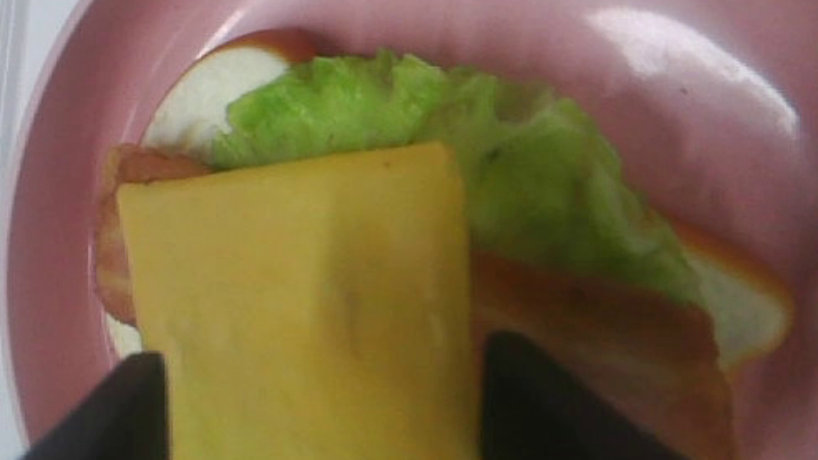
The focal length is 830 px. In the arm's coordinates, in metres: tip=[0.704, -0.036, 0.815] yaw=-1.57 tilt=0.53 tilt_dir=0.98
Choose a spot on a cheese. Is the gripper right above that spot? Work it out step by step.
Cheese: pixel (300, 288)
Spot straight below the gripper: (355, 371)
Offset right in the picture ≈ -0.011 m
Offset up in the picture ≈ 0.013 m
Picture right, in the arm's axes = (cos(yaw), sin(yaw)) = (cos(-1.57), sin(-1.57)) = (0.001, -1.000)
Picture up, in the arm's axes = (-sin(yaw), cos(yaw)) = (1.000, 0.001)
Move = offset right · picture right + offset up · picture up = -0.011 · (0.001, -1.000) + 0.013 · (1.000, 0.001) = (0.013, 0.011) m
Goal = tip + move = (0.704, -0.036) + (0.013, 0.011) = (0.717, -0.025) m
Distance to move = √(0.013² + 0.011²) = 0.017 m
Lined up (within 0.02 m)? 0.017 < 0.02, so yes
